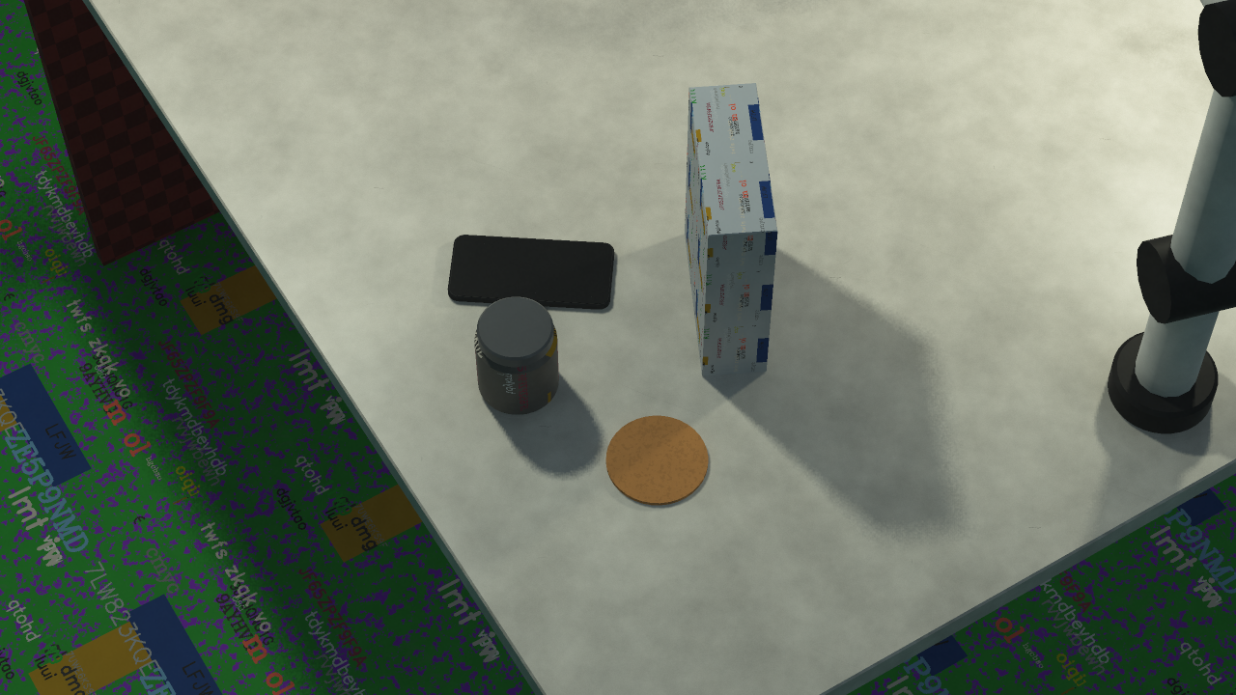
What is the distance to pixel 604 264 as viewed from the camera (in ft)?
8.320

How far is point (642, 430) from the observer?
2438mm

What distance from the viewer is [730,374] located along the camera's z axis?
2.475 metres

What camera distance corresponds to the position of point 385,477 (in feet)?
10.789

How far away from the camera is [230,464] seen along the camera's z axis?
3.299 m

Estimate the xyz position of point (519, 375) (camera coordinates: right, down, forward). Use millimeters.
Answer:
(-89, 25, 2389)

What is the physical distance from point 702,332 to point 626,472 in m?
0.147

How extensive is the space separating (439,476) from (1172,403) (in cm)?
67.3

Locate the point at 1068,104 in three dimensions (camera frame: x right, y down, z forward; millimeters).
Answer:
(452, -244, 2653)

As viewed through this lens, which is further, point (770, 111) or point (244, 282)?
point (244, 282)

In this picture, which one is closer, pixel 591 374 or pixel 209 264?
pixel 591 374

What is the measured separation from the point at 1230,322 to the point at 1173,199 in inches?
5.93

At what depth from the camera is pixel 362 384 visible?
2.471m

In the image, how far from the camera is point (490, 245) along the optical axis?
8.362 ft

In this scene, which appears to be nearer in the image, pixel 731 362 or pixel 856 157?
pixel 731 362

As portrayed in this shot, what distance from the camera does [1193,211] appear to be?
7.234 ft

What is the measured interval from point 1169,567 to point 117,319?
1.369m
